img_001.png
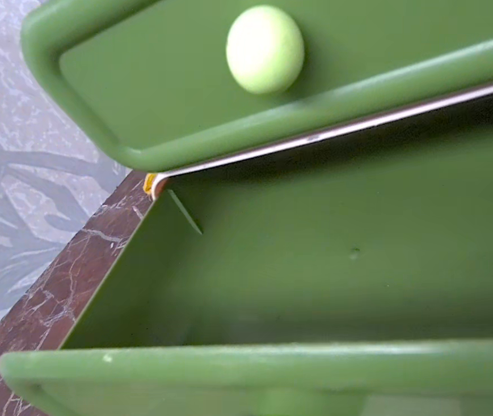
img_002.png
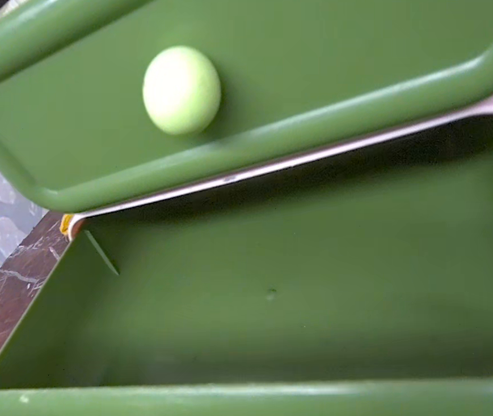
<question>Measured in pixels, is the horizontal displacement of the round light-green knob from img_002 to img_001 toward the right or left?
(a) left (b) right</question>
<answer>(b)</answer>
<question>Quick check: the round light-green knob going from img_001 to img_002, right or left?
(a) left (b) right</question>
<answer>(a)</answer>
